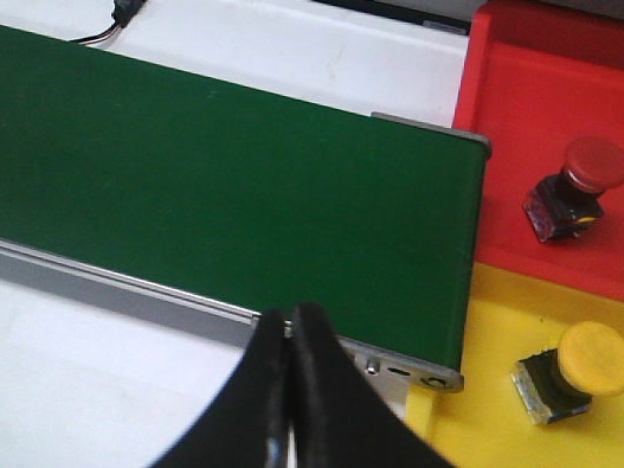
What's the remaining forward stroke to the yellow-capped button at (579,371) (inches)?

Around 5.6 in.

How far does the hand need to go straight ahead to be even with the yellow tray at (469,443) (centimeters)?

Around 16.9 cm.

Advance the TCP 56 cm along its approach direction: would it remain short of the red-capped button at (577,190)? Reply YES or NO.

NO.

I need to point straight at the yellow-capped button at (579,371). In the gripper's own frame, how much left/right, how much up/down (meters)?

0.138 m right / 0.111 m down.

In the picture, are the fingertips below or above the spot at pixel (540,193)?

Below.

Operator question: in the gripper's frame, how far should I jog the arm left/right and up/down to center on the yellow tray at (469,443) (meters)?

0.100 m right / 0.182 m down.

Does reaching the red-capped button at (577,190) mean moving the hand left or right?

Right.

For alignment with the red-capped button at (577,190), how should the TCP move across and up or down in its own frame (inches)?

6.8 in right / 2.1 in down.

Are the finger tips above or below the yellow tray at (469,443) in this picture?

Above.

